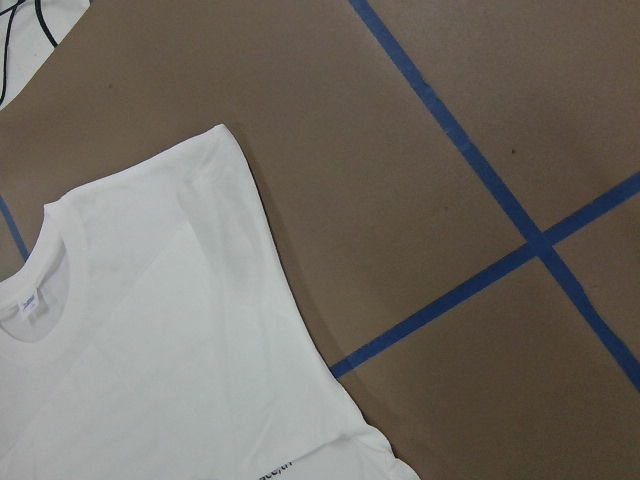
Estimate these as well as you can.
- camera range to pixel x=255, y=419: 365 mm
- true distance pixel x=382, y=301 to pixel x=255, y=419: 142 mm
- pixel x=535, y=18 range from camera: 290 mm
